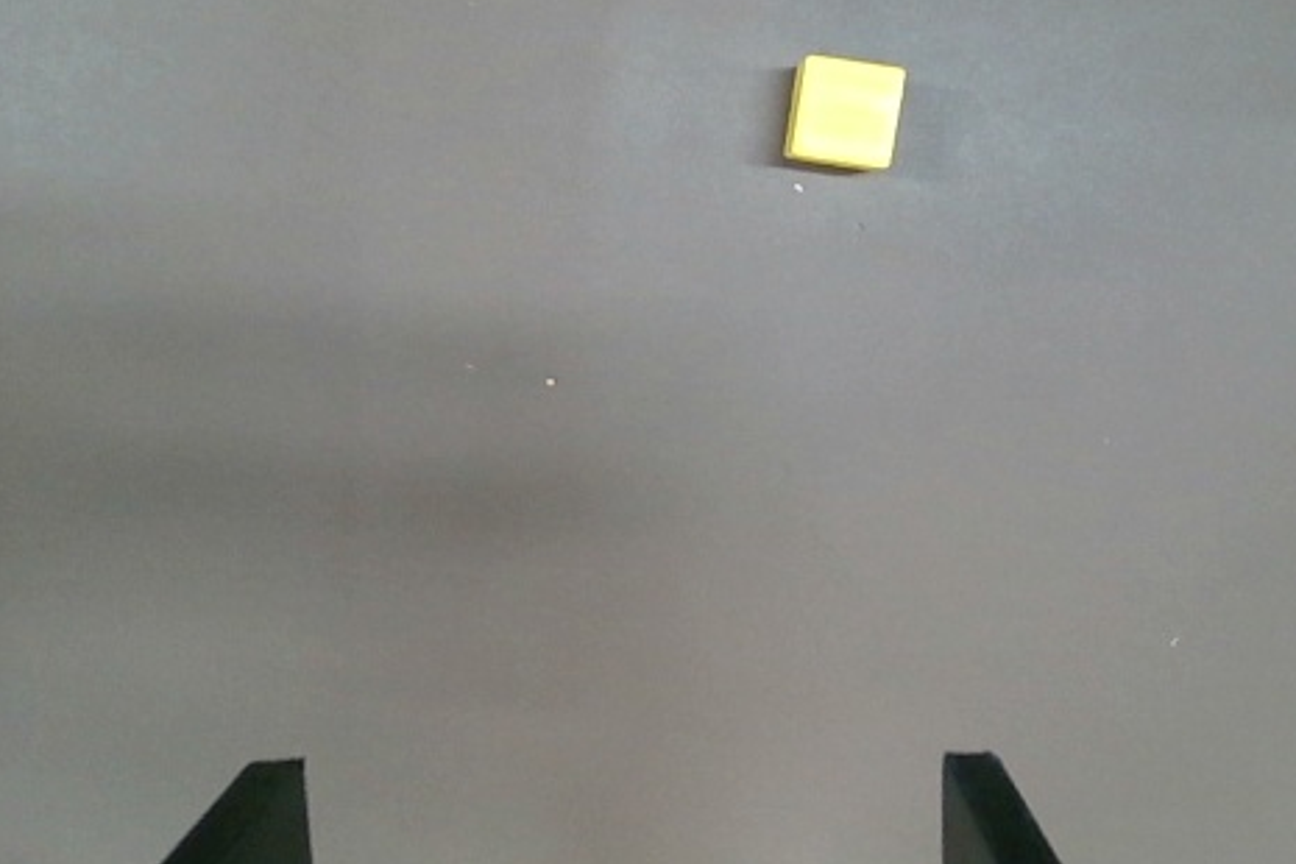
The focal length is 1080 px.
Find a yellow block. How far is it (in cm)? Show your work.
Location: (843, 101)
Endpoints: (837, 165), (852, 60)
Size in pixels = √((852 − 837)² + (165 − 60)²) = 106 px
Actual size ≈ 5.1 cm
Depth = focal length × actual size ÷ size in pixels = 1080 × 5.1 ÷ 106 = 52.0 cm
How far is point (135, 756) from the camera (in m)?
0.637
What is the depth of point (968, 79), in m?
0.572
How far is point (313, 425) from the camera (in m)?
0.603
